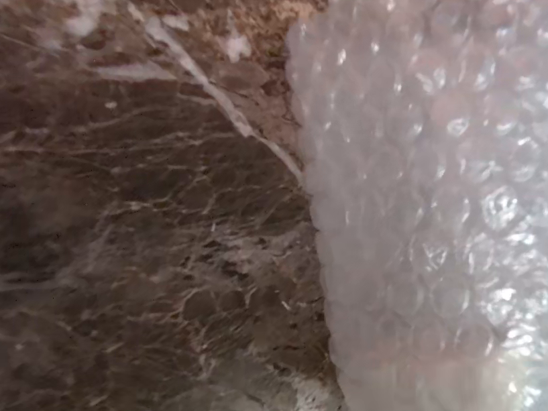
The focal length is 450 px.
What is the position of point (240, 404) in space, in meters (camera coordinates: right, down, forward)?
(-0.010, 0.057, 0.139)

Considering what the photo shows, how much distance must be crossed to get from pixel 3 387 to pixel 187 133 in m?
0.078

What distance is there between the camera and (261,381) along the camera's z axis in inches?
5.58

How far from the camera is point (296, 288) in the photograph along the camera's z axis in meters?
0.150

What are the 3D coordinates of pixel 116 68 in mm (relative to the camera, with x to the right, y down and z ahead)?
(-42, -35, 148)

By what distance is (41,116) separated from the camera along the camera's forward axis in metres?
0.141

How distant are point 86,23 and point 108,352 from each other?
8.6 cm

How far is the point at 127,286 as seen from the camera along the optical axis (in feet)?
0.452

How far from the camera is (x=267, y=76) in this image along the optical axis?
0.161m

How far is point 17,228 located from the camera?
0.134m

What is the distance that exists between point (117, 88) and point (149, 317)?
62mm

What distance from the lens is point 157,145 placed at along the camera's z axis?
0.483ft

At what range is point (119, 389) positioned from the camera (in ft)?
0.433

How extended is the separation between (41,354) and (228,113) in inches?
3.21

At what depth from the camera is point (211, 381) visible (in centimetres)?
13.8

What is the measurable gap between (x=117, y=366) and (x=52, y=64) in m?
0.078

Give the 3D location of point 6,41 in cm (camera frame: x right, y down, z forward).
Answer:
(-6.6, -3.8, 14.2)
